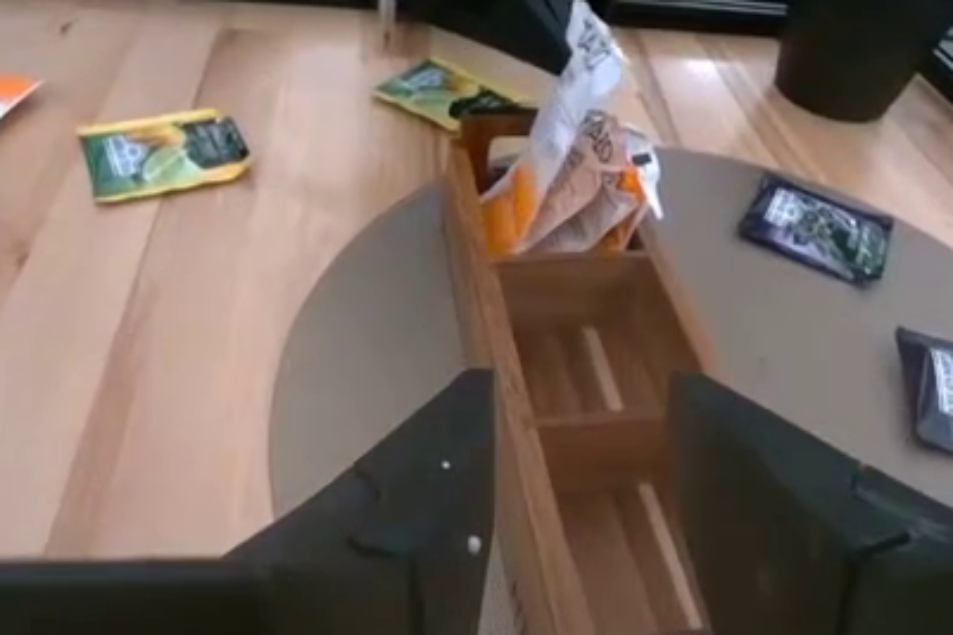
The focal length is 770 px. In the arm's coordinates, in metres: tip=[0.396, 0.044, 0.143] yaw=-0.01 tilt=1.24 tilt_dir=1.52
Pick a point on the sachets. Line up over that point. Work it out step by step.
Sachets: at (583, 148)
Where the gripper would land: below the image
Gap right in the image ≈ 0.022 m
Gap up in the image ≈ 0.191 m
Image right, in the arm's axes = (cos(yaw), sin(yaw)) = (cos(-0.01), sin(-0.01)) = (1.000, -0.010)
Image up, in the arm's axes = (-sin(yaw), cos(yaw)) = (0.010, 1.000)
Move = gap right * image right + gap up * image up = 0.022 * (1.000, -0.010) + 0.191 * (0.010, 1.000) = (0.024, 0.191) m
Goal = tip + move = (0.396, 0.044) + (0.024, 0.191) = (0.420, 0.235) m
Length of the move = sqrt(0.024^2 + 0.191^2) = 0.193 m
Lined up before the move (within 0.02 m)? 0.193 >= 0.02, so no
